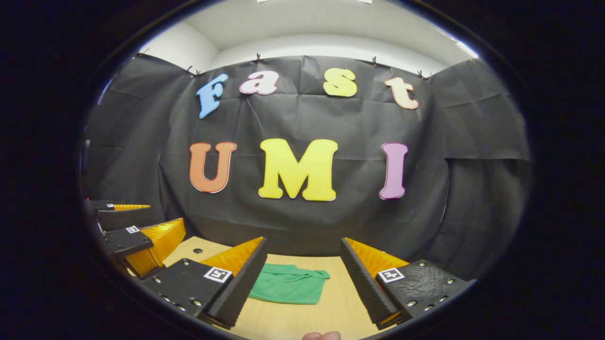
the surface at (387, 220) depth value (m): 0.621
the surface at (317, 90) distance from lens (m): 0.675
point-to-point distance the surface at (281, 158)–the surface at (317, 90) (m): 0.449
